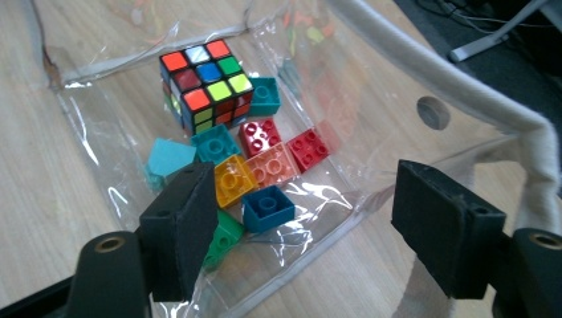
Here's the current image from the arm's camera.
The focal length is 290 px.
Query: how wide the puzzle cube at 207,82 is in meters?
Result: 0.063 metres.
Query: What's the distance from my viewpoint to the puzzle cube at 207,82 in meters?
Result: 0.222 metres.
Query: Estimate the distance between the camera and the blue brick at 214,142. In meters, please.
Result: 0.243 metres.
